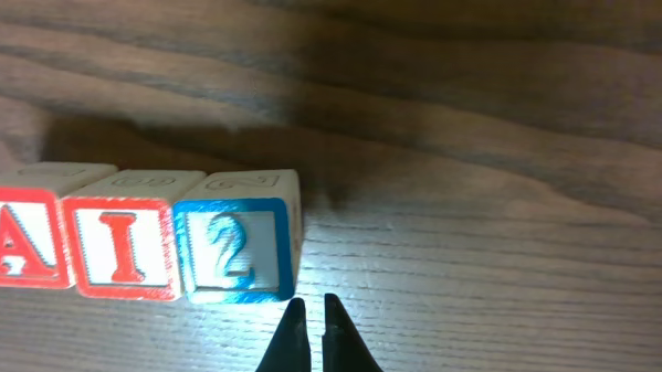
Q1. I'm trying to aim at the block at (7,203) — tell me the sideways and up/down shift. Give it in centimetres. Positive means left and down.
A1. 7.8, -3.1

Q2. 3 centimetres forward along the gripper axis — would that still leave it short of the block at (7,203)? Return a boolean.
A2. false

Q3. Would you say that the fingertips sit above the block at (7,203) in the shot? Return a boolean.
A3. false

